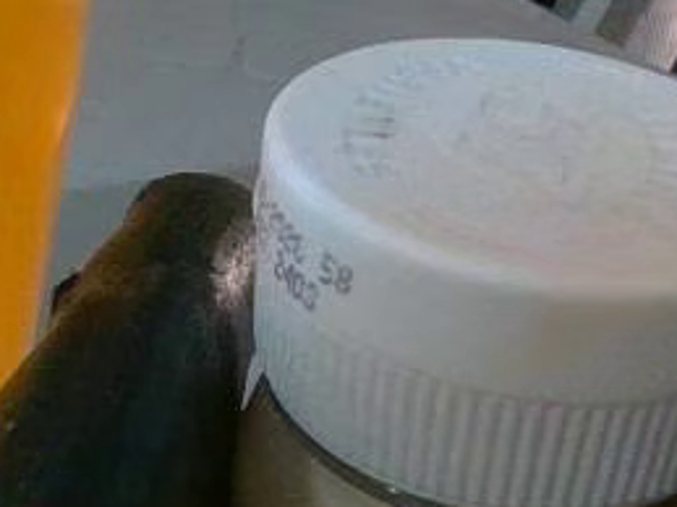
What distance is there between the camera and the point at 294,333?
0.067 m

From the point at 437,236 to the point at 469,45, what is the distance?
3.2cm

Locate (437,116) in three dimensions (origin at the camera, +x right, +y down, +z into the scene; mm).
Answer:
(7, -10, 75)

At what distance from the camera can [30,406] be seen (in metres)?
0.063

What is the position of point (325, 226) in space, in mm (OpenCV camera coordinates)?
(-1, -2, 63)

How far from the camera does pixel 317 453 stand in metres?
0.069

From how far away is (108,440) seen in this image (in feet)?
0.199

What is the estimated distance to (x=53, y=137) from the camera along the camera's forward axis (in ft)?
0.431

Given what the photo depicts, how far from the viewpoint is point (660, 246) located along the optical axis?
6.2 centimetres

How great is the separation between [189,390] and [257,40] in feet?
1.377

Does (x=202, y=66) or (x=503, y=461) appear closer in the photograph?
(x=503, y=461)

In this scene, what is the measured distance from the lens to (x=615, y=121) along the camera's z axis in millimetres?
77

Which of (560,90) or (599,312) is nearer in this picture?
(599,312)

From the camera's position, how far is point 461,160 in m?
0.069

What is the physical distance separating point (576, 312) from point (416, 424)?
0.012 meters

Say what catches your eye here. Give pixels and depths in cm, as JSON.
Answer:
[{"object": "white-capped jar", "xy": [516, 361], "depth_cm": 5.9}]

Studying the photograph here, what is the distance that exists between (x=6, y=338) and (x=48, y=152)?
2.8 cm
